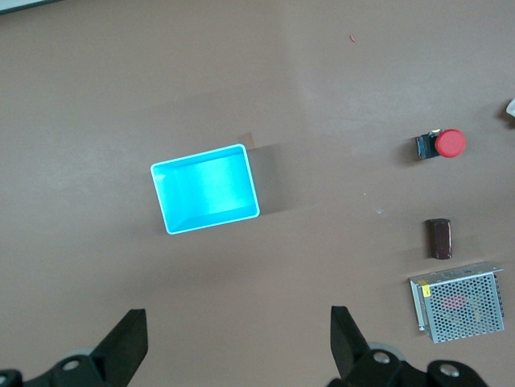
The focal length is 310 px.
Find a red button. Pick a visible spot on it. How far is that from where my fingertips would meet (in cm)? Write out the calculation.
Where the fingertips would meet: at (240, 315), depth ≈ 16.4 cm
Red button: at (451, 141), depth ≈ 41.8 cm
Ahead = object depth − fingertip depth = 41.8 − 16.4 = 25.4 cm
Right of the fingertips ≈ 26.9 cm
Down from the fingertips ≈ -13.7 cm
Distance = √(ahead² + right² + down²) = √(25.4² + 26.9² + (-13.7)²) = 39.5 cm
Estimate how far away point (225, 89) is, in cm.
50.3
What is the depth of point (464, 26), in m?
0.467
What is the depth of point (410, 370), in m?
0.105
